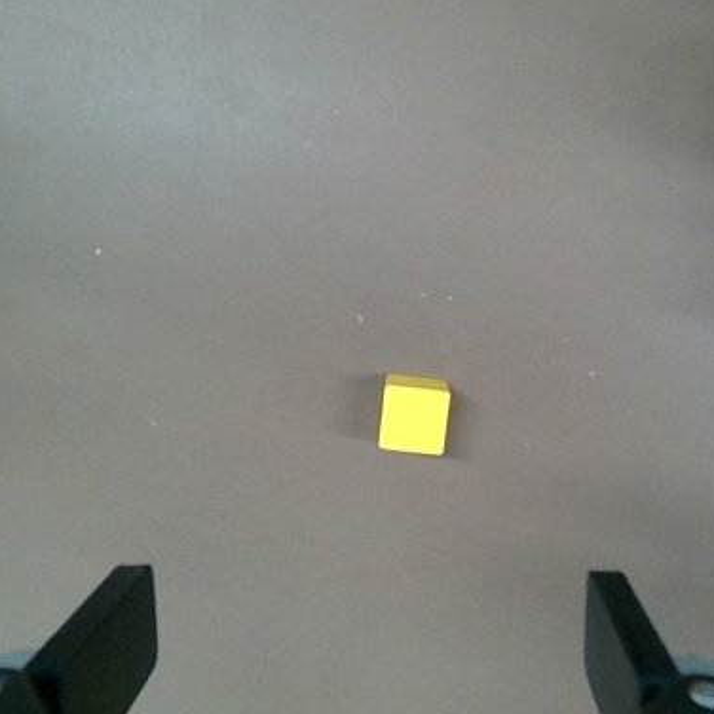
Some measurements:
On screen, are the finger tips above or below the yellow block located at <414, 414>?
Below
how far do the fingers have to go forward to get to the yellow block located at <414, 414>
390 millimetres
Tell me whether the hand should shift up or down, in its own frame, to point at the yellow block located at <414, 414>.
Down
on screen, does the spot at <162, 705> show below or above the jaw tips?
Below
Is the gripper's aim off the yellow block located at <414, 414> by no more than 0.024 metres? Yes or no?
No
